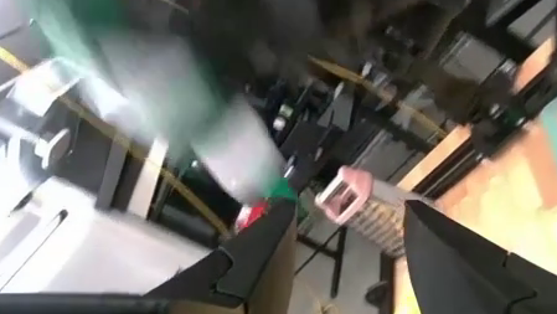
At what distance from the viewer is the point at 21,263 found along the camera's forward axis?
433.9cm

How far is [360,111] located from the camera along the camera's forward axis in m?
2.42

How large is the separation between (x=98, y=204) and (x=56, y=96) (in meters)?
1.60

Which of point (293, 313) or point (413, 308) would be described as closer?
point (413, 308)

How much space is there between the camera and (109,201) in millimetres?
4958

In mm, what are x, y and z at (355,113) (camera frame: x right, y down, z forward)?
(458, -257, 2340)

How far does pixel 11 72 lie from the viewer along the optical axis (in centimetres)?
364.6

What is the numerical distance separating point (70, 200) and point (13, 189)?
0.71 m

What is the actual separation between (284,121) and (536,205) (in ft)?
11.34

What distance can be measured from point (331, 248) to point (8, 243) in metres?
3.35

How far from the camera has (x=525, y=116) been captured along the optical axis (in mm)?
692

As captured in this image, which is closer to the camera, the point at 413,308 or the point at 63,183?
the point at 413,308

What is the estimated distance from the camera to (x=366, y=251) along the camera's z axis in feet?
9.77

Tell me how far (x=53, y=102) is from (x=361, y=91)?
2.96 meters

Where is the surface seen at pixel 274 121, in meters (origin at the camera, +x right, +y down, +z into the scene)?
(-0.027, -0.365, 4.077)

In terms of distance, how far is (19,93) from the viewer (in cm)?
380.7

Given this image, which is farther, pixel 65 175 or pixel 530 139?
pixel 65 175

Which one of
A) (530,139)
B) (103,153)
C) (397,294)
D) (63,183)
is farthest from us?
(63,183)

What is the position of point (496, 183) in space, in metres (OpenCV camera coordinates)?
(0.406, 0.049, 0.713)

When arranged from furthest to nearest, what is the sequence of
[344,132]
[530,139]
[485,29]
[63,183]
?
1. [63,183]
2. [344,132]
3. [485,29]
4. [530,139]

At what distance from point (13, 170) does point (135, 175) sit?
1175 mm

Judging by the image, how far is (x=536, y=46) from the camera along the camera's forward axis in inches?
35.09

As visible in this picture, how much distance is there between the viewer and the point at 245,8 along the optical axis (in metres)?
0.15
